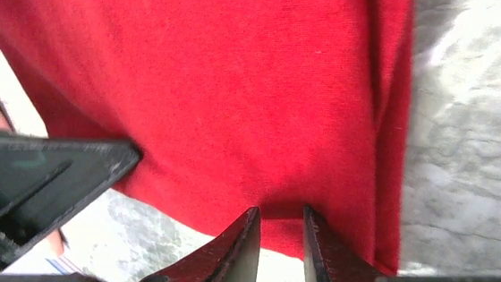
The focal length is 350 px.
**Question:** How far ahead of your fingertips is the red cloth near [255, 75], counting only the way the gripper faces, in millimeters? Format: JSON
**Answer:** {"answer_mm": 27}

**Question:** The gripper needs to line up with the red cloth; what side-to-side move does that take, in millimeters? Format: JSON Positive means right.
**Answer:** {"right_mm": -9}

